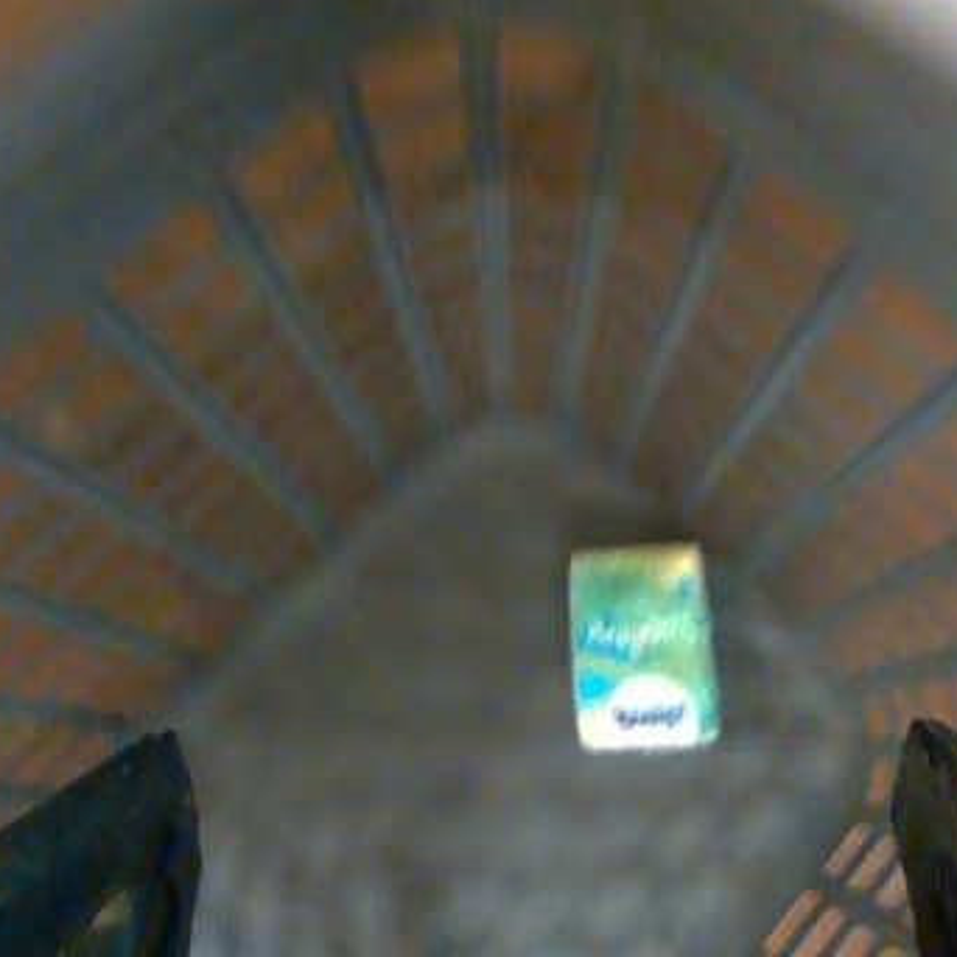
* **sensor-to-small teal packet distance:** 35.7 centimetres.
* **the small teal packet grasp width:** 5.7 centimetres.
